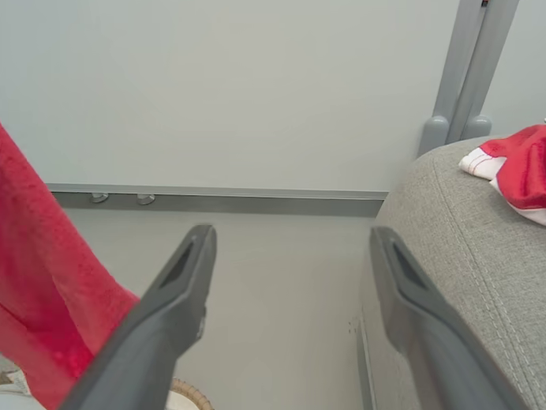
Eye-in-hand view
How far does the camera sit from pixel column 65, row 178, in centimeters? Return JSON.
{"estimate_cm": 77.2}
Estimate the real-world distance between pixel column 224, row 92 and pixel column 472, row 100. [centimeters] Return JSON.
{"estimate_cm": 40.2}
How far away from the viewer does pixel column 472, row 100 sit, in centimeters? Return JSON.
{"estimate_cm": 61.7}
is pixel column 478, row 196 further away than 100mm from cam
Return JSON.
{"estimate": true}
